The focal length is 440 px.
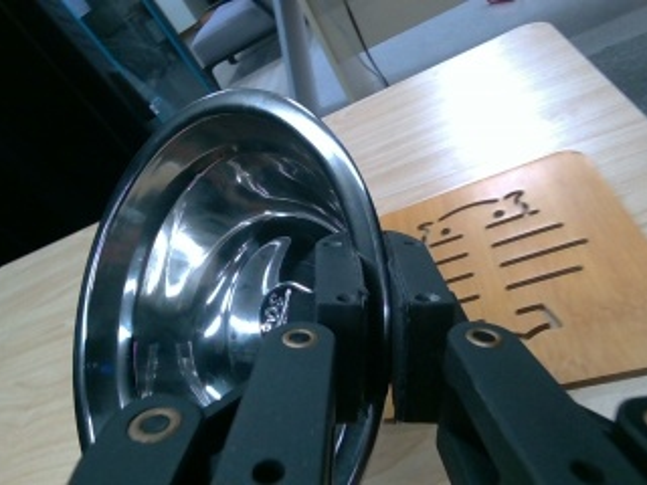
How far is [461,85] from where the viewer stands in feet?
1.201

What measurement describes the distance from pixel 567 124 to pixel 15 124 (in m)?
1.468

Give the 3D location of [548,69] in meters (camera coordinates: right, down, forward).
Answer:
(0.167, -0.128, 0.322)

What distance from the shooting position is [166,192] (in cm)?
18.8

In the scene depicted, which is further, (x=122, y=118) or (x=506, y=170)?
(x=122, y=118)

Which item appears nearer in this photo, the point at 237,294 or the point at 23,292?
the point at 237,294

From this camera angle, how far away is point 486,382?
0.202 ft

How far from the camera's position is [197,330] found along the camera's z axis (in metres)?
0.188

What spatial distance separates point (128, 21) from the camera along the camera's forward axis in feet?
5.519

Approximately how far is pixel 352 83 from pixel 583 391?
5.044 ft

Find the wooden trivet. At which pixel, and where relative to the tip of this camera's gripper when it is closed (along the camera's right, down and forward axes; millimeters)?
[550,273], offset (97, 6, 93)

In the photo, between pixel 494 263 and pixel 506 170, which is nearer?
pixel 494 263

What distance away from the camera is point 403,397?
8.1 centimetres

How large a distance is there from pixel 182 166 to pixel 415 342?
0.137 meters

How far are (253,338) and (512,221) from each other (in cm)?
15.4

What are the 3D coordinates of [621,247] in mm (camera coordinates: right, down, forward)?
(136, 2, 196)

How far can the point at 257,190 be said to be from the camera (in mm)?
180

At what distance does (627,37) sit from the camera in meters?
1.384
